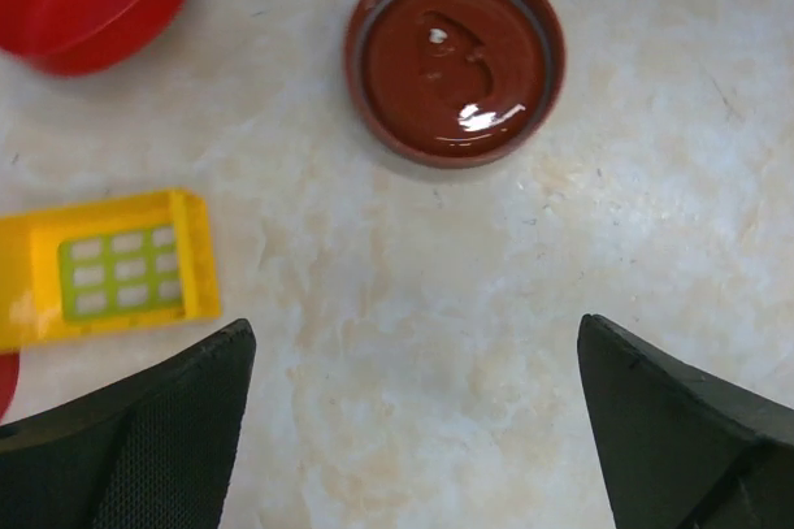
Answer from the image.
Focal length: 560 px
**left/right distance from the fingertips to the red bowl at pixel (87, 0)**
Left by 18.3 cm

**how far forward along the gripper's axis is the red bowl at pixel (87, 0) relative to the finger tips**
~22.3 cm

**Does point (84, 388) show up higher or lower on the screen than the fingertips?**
Lower

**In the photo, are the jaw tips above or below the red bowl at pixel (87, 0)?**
Below

